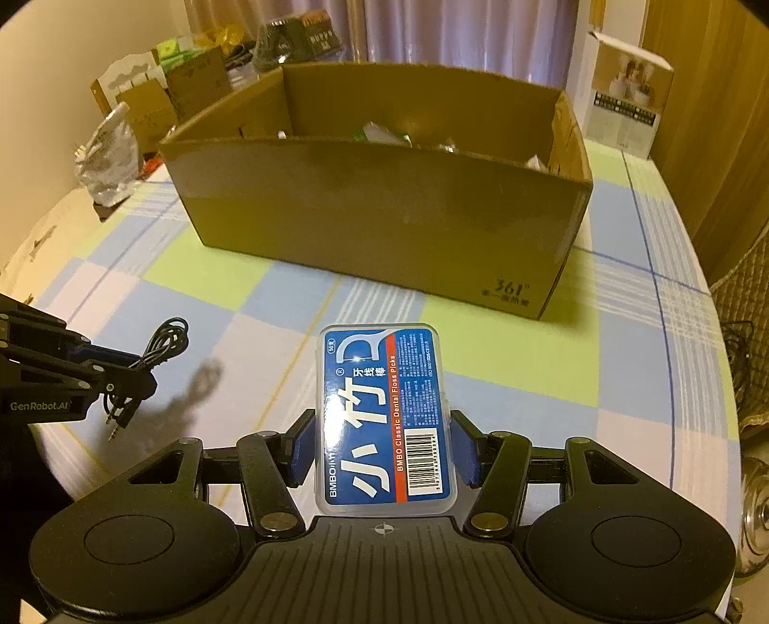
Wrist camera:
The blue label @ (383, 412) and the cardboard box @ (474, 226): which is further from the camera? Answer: the cardboard box
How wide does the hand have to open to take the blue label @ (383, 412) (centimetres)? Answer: 4.3 centimeters
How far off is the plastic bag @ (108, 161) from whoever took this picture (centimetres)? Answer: 79.9 centimeters
